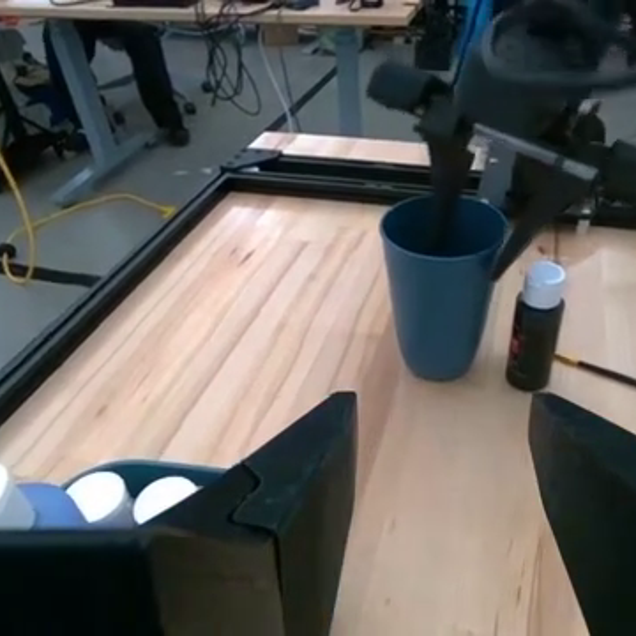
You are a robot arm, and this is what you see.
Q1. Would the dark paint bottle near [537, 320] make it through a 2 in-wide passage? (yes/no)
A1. yes

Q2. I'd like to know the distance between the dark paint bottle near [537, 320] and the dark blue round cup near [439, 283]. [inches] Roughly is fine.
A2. They're about 3 in apart.

